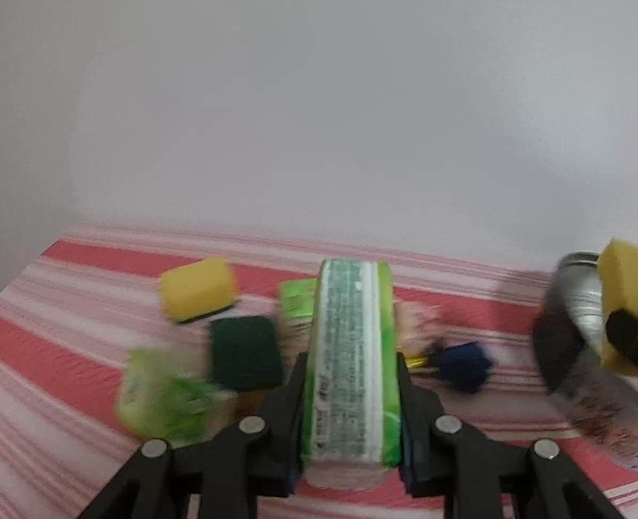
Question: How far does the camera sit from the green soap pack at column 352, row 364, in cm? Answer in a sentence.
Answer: From the viewpoint of this photo, the green soap pack at column 352, row 364 is 8.6 centimeters away.

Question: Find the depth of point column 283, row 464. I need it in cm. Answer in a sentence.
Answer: Relative to the camera, point column 283, row 464 sits at a depth of 6.6 centimeters.

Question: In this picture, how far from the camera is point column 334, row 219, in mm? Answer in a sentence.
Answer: Relative to the camera, point column 334, row 219 sits at a depth of 398 millimeters.

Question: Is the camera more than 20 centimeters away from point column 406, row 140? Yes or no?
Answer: yes

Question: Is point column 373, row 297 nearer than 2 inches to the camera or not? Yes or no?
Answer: no

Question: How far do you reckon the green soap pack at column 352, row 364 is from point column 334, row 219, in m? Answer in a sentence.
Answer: The distance from the green soap pack at column 352, row 364 to point column 334, row 219 is 0.322 meters.

